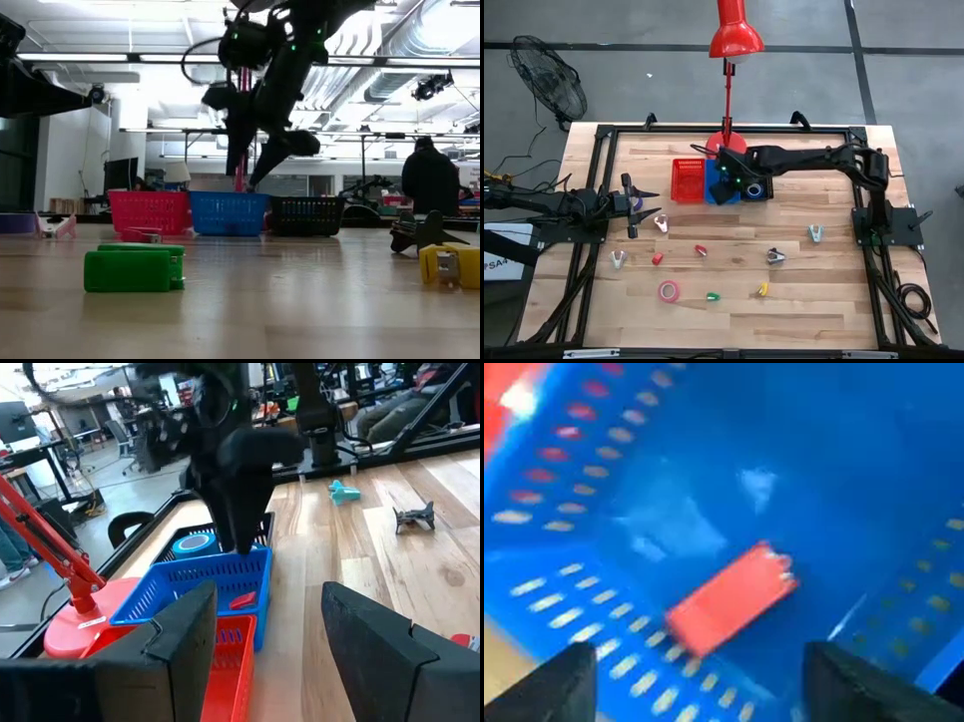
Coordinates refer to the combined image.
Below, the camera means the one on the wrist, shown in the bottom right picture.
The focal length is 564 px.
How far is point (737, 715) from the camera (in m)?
0.16
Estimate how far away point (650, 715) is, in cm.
14.0
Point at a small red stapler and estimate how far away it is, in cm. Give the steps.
Position in the image: (730, 597)
Edge pixels: (678, 641), (787, 556)
Apparent size = √((787 − 678)² + (641 − 556)²) = 138 px
Real size ≈ 4.0 cm
Distance = focal length × real size / apparent size = 564 × 4.0 / 138 = 16.3 cm
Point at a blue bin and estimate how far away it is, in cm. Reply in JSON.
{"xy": [923, 445], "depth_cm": 16.1}
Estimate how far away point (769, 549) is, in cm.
16.3
